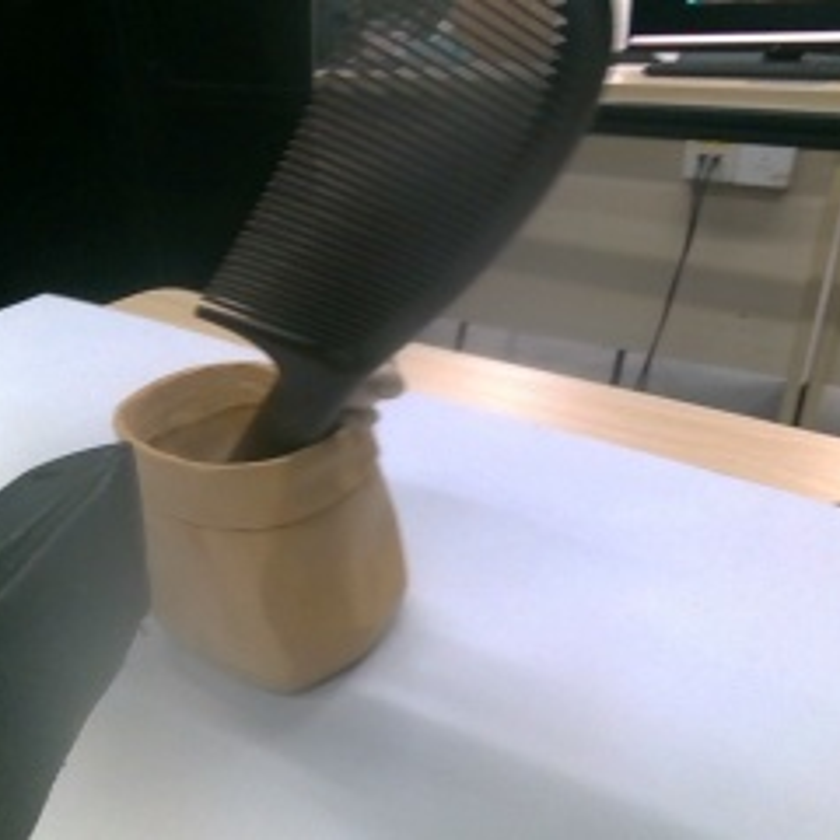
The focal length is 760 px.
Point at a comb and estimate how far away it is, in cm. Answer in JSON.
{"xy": [446, 120], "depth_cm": 15.0}
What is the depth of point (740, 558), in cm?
28.0
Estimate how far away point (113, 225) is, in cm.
118.8
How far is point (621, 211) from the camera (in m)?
1.40
